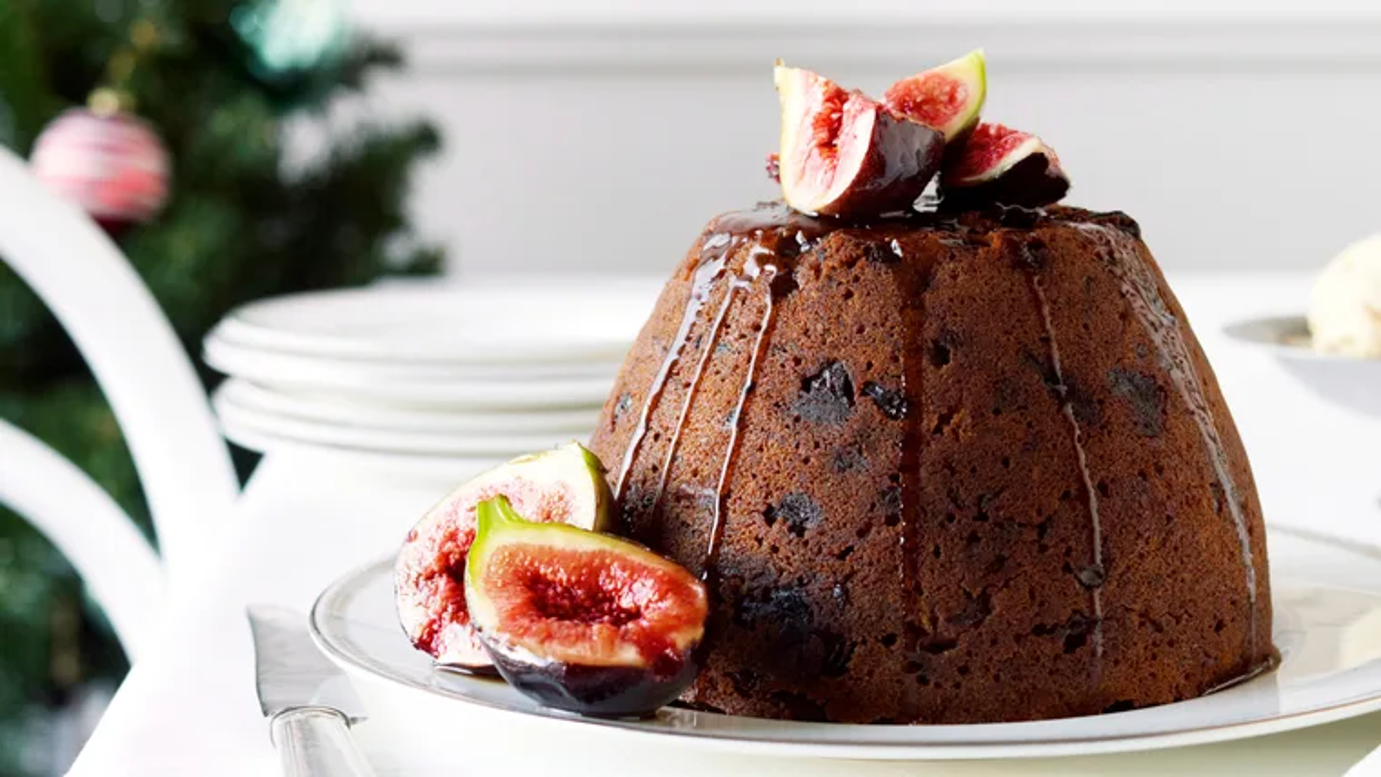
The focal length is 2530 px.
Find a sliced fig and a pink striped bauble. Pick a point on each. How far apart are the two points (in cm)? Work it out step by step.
Sliced fig: at (582, 614), depth ≈ 63.8 cm
Pink striped bauble: at (104, 166), depth ≈ 125.3 cm
Offset across the image ≈ 31.1 cm
Depth offset = 125.3 - 63.8 = 61.5 cm
Distance = √(offset across the image² + depth offset²) = √(31.1² + 61.5²) = 68.9 cm
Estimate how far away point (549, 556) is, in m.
0.64
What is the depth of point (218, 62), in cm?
147.6
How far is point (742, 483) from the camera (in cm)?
65.2
